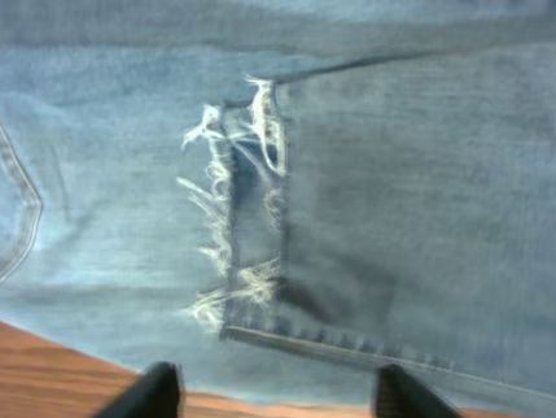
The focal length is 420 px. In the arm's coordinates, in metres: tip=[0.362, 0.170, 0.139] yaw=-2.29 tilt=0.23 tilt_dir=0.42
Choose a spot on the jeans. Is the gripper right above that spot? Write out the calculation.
Jeans: pixel (414, 162)
Spot straight below the gripper: (333, 209)
Error right in the picture ≈ 0.040 m
Error up in the picture ≈ 0.027 m
Picture right, in the arm's axes = (cos(yaw), sin(yaw)) = (cos(-2.29), sin(-2.29)) = (-0.659, -0.752)
Picture up, in the arm's axes = (-sin(yaw), cos(yaw)) = (0.752, -0.659)
Move = error right × picture right + error up × picture up = 0.040 × (-0.659, -0.752) + 0.027 × (0.752, -0.659) = (-0.006, -0.048) m
New position = tip + move = (0.362, 0.170) + (-0.006, -0.048) = (0.356, 0.122) m
Distance to move = √((-0.006)² + (-0.048)²) = 0.048 m
Lined up (within 0.02 m)? 0.048 ≥ 0.02, so no
